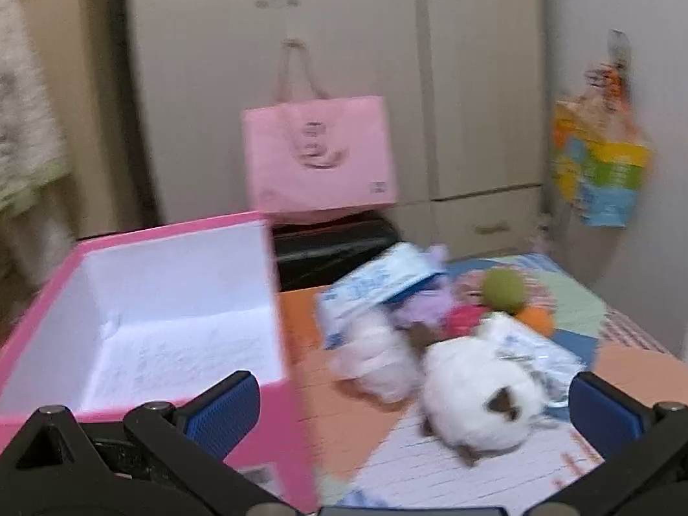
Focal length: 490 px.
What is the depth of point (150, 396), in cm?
36.7
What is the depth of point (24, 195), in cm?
84.3
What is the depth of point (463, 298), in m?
0.461
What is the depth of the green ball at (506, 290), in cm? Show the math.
Physical size ~ 4.0 cm
Edges: (481, 286), (526, 294)
Size in pixels = sqrt((526 - 481)**2 + (294 - 286)**2) = 46 px
Depth = focal length * physical size / size in pixels = 490 * 4.0 / 46 = 42.6 cm
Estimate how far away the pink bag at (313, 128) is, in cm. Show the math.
Physical size ~ 32.1 cm
Edges: (244, 140), (385, 117)
Size in pixels = sqrt((385 - 244)**2 + (140 - 117)**2) = 143 px
Depth = focal length * physical size / size in pixels = 490 * 32.1 / 143 = 110.0 cm
